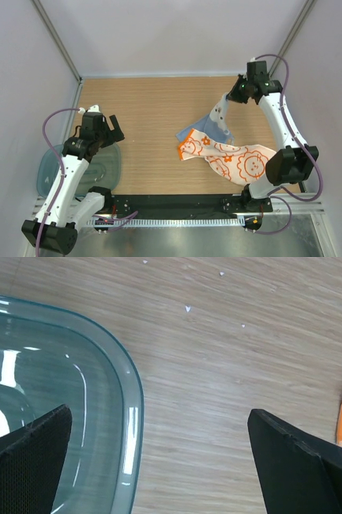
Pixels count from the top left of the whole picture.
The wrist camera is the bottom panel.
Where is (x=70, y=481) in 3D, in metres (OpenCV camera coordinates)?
(-0.104, 0.099, 0.322)

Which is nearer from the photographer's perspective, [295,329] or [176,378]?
[176,378]

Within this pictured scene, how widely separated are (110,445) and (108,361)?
11.5 cm

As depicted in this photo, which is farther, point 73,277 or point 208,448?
point 208,448

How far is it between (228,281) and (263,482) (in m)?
0.248

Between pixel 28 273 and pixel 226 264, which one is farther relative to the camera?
pixel 226 264

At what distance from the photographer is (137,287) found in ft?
0.999

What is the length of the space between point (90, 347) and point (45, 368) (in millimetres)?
47

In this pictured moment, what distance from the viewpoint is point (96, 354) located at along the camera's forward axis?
0.304 metres

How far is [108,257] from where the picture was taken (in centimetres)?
29.3

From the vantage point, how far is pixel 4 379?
28.9 cm

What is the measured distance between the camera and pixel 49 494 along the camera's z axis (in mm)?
123

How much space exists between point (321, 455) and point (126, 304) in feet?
0.833

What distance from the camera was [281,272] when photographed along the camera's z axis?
0.339 m

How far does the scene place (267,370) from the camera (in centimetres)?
35.6

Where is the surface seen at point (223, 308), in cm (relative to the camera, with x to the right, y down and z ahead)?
(5.7, -8.2, 33.0)

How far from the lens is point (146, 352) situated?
31.8cm
